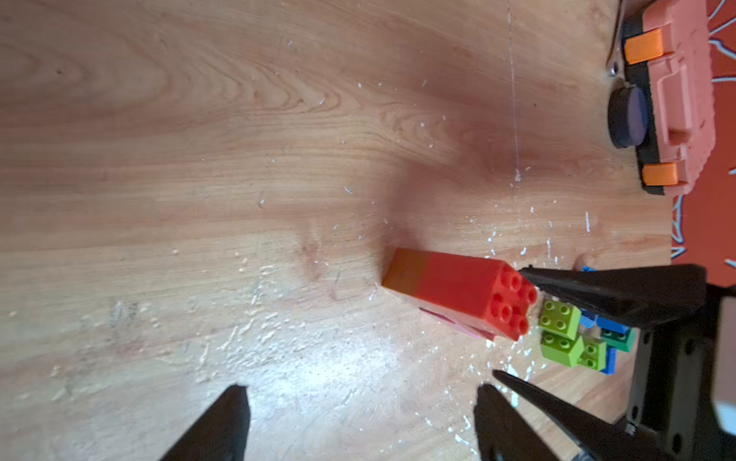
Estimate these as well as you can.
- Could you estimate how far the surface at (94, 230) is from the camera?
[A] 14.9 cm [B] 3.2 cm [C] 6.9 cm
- [A]
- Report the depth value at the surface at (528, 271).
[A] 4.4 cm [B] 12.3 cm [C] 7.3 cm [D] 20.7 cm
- [D]
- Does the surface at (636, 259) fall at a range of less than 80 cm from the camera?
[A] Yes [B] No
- [A]
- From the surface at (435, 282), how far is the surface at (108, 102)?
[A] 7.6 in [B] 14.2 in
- [A]
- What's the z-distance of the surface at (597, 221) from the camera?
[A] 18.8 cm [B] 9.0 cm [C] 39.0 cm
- [C]
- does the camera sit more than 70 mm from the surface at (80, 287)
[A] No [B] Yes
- [B]
